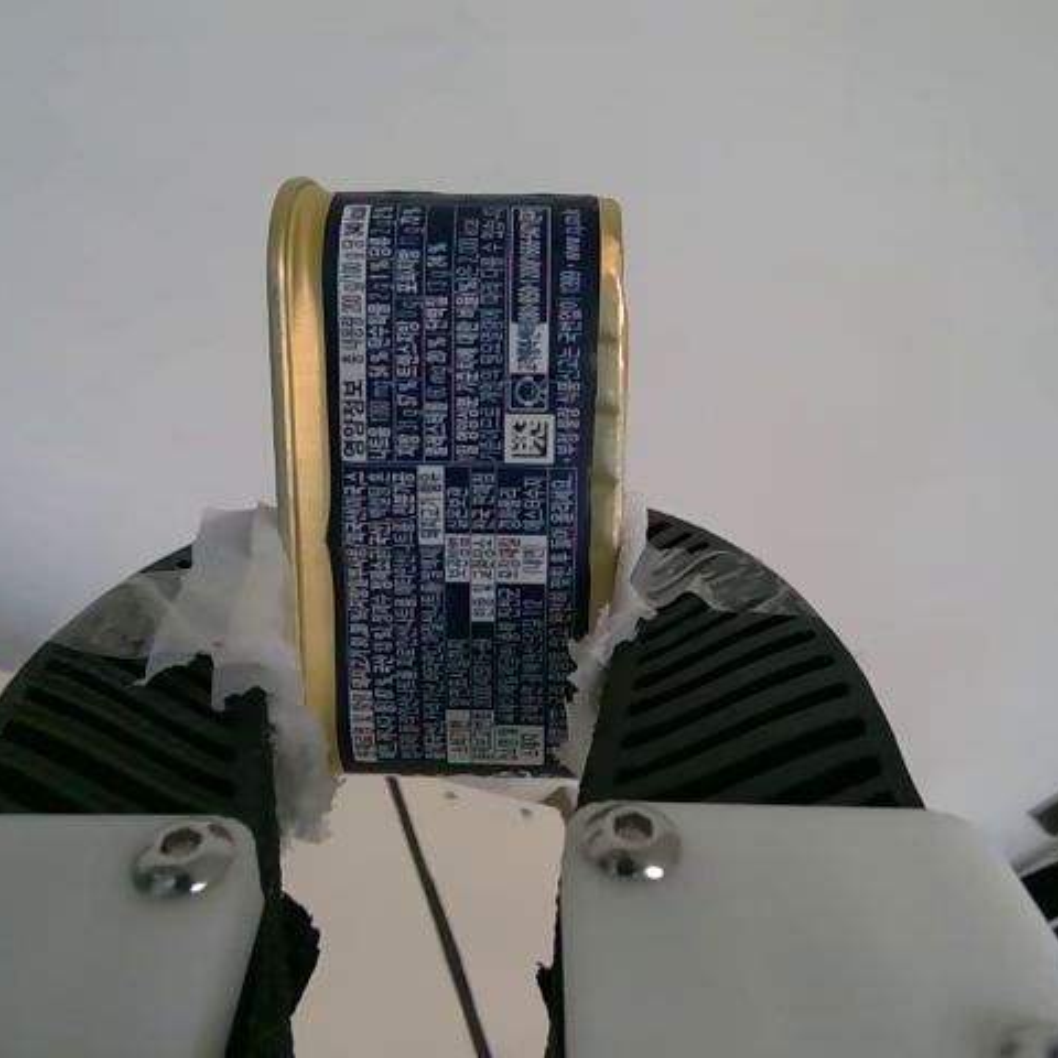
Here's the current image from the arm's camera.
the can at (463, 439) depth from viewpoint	11.1 cm
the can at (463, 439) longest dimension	7.7 cm
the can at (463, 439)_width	4.6 cm
